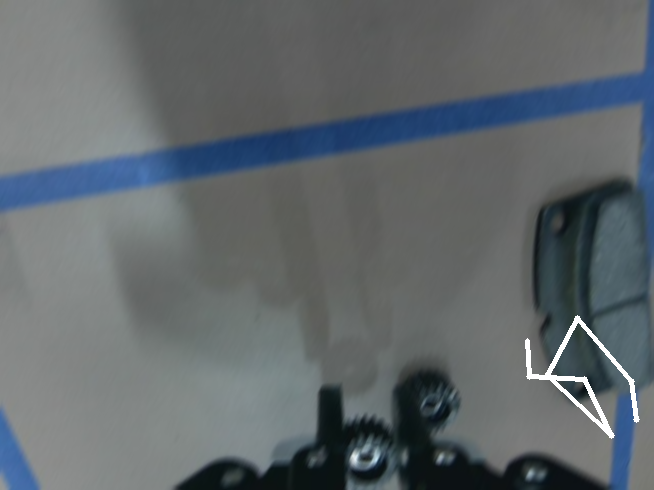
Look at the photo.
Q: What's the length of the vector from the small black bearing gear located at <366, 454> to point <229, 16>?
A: 5.7 in
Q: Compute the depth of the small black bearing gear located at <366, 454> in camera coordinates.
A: 6.3 in
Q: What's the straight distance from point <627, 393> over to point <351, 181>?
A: 5.7 in
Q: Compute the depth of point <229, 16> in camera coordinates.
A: 5.2 in
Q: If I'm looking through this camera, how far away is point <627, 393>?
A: 7.6 in
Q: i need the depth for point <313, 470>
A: 4.3 in
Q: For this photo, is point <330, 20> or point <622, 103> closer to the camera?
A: Point <330, 20>
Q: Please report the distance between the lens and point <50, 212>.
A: 5.6 in
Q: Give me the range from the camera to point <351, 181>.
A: 6.1 in
